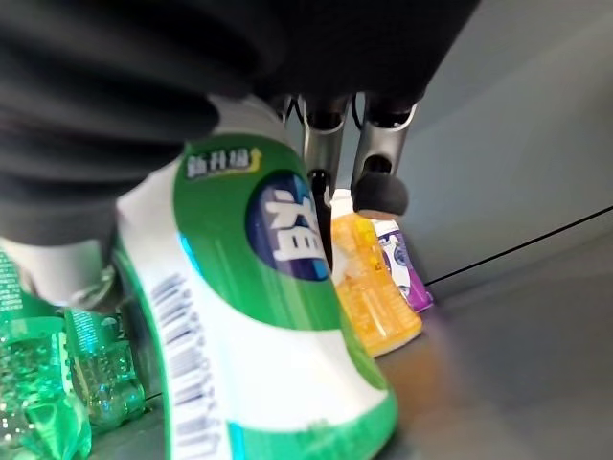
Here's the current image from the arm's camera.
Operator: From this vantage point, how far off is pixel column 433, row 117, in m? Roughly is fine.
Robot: 0.32
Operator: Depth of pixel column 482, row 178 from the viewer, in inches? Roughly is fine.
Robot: 12
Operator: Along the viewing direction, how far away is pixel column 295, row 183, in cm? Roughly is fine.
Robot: 7
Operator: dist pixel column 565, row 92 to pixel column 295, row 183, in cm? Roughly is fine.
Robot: 34
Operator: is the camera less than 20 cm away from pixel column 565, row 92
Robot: No
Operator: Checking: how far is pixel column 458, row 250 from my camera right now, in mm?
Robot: 330
